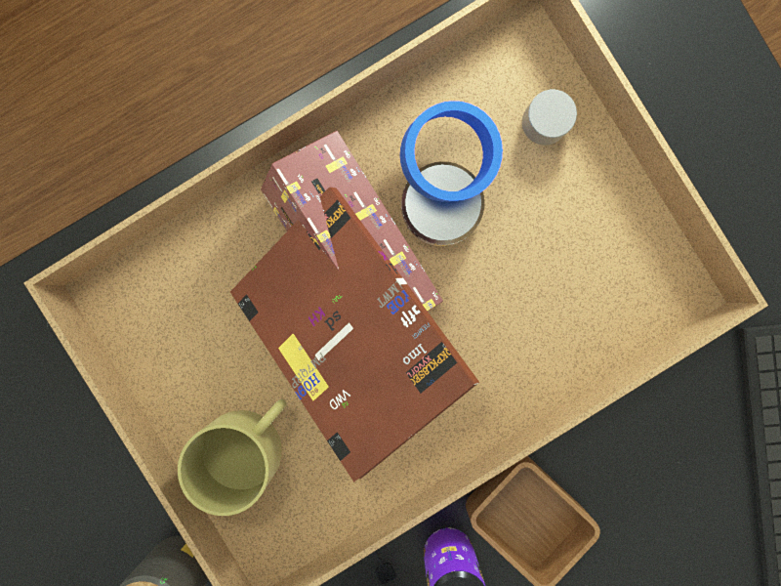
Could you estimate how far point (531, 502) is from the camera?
812mm

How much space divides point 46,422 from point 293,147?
39.4cm

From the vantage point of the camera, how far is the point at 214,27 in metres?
1.580

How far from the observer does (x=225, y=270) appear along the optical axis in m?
0.812

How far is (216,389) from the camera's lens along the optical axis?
81.2 centimetres

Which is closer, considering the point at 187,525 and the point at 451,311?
the point at 187,525

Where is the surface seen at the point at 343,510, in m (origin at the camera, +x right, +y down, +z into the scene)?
(-0.050, 0.231, 0.812)

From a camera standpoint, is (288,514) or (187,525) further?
(288,514)

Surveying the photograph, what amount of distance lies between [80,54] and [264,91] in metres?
0.387

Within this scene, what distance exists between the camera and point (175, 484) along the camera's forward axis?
779 mm

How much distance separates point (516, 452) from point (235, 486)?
0.977ft

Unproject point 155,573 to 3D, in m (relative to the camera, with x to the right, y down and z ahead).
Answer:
(-0.216, 0.258, 0.703)

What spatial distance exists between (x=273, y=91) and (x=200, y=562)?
1081 mm

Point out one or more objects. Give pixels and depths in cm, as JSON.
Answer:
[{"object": "cylinder", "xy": [549, 117], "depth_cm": 77.1}, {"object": "book", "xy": [351, 339], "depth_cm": 71.0}]

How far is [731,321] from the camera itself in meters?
0.740

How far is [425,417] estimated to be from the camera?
2.219ft

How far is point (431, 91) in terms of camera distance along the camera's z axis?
31.94 inches
